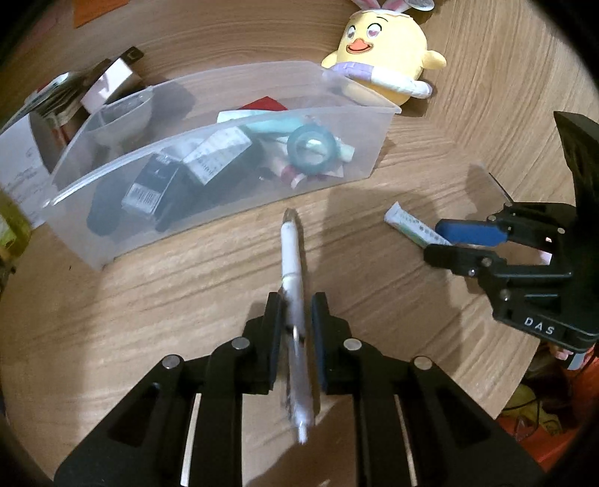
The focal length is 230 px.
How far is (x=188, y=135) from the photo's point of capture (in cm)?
9.8

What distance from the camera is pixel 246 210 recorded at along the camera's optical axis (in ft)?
0.557

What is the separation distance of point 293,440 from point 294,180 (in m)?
0.167

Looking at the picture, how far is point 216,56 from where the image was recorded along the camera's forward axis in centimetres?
24.5

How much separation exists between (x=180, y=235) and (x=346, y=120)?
0.141 meters

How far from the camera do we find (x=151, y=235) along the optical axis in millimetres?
141

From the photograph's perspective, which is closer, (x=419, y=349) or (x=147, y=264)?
(x=419, y=349)

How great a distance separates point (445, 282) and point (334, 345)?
11.4cm

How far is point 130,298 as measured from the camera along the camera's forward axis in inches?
4.80

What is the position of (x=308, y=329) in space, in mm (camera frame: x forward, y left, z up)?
(120, -5, -47)

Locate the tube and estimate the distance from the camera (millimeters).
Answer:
(410, 225), 158 millimeters

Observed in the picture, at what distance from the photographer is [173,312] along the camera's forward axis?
0.398 feet

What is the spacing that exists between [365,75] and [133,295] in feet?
1.093

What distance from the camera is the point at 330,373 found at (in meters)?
0.070

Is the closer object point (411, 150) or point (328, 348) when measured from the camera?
point (328, 348)

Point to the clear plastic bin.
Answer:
(261, 199)

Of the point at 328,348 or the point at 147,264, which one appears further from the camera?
the point at 147,264

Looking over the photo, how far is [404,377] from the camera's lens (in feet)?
0.212

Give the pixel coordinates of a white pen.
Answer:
(290, 251)

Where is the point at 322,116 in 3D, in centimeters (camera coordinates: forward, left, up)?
(12.5, -1.4, 7.6)
